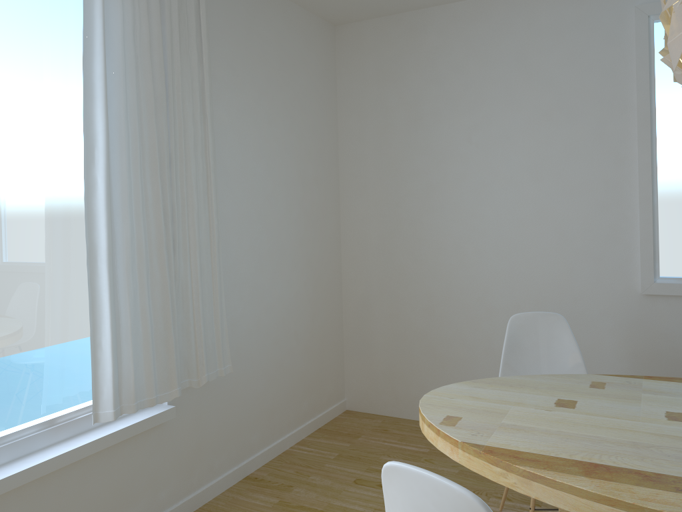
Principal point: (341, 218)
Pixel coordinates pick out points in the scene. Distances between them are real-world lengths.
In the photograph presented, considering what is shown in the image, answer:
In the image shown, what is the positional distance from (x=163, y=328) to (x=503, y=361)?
1516 mm

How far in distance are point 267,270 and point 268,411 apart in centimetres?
79

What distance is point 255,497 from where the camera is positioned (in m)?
2.90

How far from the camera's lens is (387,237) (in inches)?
157

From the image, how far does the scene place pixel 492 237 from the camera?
3654 mm

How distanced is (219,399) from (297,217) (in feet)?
3.91

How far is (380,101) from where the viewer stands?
399cm

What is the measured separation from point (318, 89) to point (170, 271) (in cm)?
185

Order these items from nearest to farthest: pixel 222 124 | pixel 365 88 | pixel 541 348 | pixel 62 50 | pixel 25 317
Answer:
pixel 25 317 < pixel 62 50 < pixel 541 348 < pixel 222 124 < pixel 365 88

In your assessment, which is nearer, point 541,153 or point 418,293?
point 541,153

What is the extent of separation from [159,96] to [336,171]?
5.76ft

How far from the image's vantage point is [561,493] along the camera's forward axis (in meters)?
1.42

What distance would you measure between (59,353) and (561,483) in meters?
1.85

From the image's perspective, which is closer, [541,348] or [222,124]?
[541,348]

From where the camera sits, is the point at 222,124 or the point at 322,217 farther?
the point at 322,217

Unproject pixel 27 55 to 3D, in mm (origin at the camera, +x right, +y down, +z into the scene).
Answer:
(-1168, -610, 2196)

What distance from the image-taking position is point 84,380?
7.83ft

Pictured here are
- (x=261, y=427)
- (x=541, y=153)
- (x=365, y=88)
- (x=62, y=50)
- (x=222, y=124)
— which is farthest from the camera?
(x=365, y=88)

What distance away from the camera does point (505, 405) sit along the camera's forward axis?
6.51 feet

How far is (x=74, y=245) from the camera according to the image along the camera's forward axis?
2.36 meters

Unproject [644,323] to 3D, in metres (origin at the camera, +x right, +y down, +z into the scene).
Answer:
(1.68, 0.58, 3.27)

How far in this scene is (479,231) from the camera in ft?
12.1

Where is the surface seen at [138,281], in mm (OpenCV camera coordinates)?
(-826, 253, 2400)
